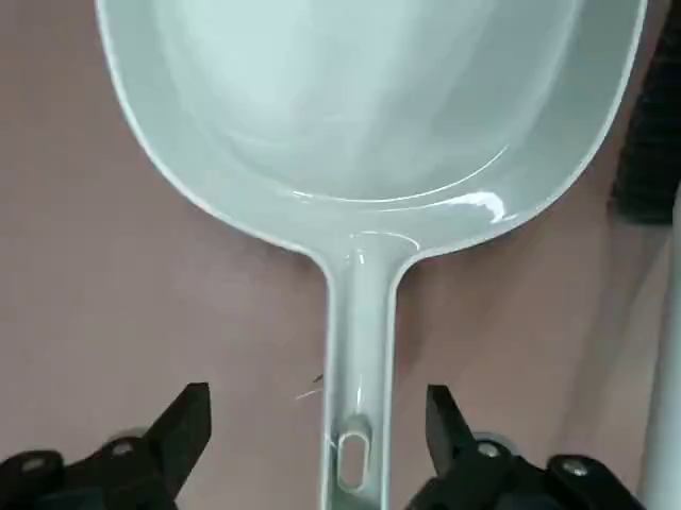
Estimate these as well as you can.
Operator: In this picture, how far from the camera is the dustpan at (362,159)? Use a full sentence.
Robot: In this image, the depth of the dustpan at (362,159) is roughly 8.5 inches.
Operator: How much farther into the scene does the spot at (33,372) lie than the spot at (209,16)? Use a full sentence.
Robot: The range offset of the spot at (33,372) beyond the spot at (209,16) is 2.5 inches.
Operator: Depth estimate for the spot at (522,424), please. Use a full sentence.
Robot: The spot at (522,424) sits 10.8 inches from the camera.
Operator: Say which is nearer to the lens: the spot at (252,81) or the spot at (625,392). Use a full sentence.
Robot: In this photo, of the spot at (252,81) and the spot at (625,392), the one closer to the camera is the spot at (252,81).
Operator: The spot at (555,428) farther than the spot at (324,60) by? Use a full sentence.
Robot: The depth offset of the spot at (555,428) relative to the spot at (324,60) is 2.9 inches.
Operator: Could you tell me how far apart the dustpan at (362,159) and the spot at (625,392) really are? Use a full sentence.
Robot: The spot at (625,392) lies at a distance from the dustpan at (362,159) of about 9.0 inches.
